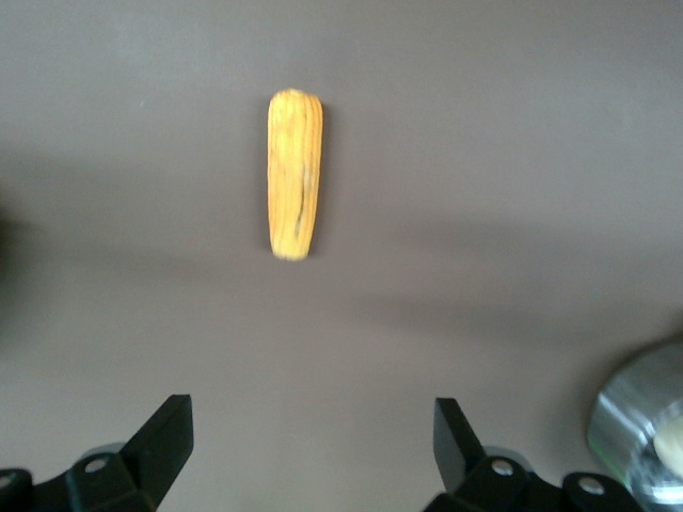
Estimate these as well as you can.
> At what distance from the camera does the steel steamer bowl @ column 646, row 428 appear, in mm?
About 410mm from the camera.
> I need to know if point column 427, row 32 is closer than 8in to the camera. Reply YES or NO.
NO
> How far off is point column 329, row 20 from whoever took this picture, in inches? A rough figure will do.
15in from the camera.
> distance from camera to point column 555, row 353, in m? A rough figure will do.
Its depth is about 0.47m.
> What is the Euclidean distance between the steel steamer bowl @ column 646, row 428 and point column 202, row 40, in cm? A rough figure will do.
Close to 57cm.
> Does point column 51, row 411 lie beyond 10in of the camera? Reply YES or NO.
YES
